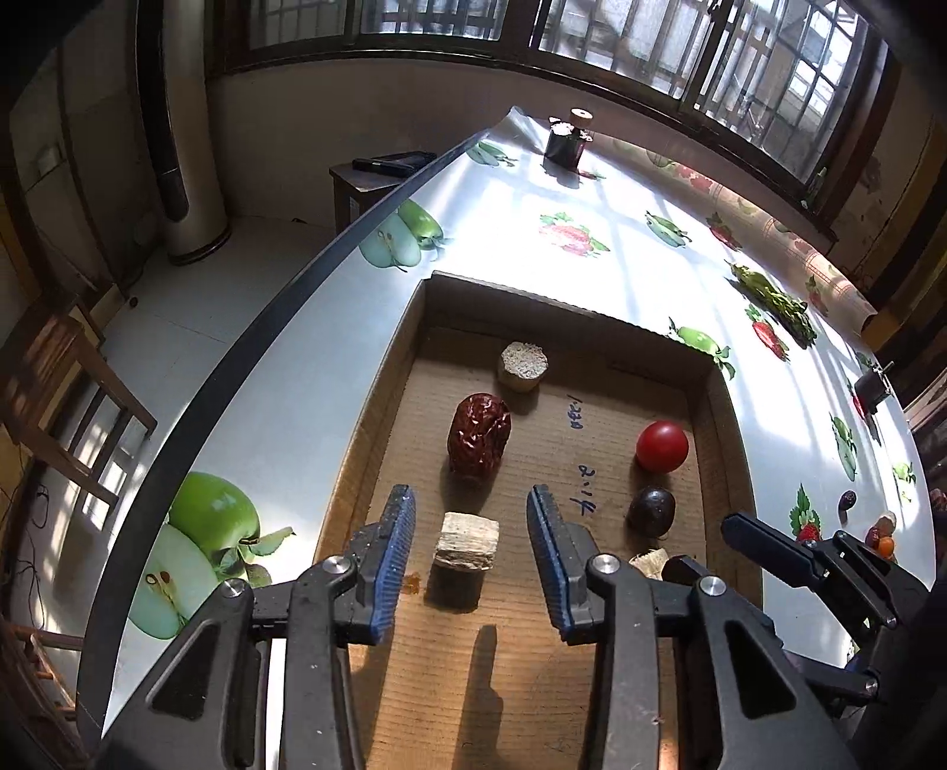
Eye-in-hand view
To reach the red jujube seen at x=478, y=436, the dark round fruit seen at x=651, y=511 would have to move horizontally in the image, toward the left.
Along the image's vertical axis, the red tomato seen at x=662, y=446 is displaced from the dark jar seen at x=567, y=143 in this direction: down.
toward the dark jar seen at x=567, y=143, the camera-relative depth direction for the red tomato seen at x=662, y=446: farther
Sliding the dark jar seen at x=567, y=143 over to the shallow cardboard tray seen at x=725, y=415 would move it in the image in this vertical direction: down.
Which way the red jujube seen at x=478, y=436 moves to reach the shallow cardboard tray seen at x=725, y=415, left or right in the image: right.
